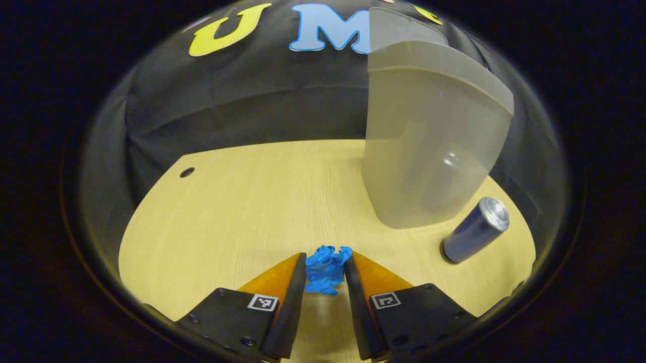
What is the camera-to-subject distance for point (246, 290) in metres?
0.072

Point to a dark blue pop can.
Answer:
(474, 231)

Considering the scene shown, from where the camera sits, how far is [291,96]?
46.1cm

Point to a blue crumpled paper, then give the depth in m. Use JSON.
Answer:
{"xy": [326, 269], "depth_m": 0.124}

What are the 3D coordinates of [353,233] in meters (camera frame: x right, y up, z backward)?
(0.047, -0.081, -0.226)

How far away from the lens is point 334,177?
1.135ft

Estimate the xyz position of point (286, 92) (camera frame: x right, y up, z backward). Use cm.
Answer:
(-11.6, 35.6, -45.0)

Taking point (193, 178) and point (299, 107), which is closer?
point (193, 178)

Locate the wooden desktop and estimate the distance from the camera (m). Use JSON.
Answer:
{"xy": [243, 212], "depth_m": 0.260}

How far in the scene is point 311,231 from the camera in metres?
0.231

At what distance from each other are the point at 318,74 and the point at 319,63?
48 mm

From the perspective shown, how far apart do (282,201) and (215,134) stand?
478 mm

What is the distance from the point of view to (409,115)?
0.124 meters

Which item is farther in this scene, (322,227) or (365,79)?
(365,79)

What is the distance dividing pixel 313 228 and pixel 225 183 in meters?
0.243

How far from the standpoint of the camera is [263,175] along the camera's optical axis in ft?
1.156

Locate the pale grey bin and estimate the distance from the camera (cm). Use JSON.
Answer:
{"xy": [429, 146], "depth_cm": 12.2}

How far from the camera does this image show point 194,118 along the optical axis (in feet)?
1.403

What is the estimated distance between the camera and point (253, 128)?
0.514m

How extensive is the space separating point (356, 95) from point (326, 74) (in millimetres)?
136

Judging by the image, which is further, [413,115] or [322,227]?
[322,227]
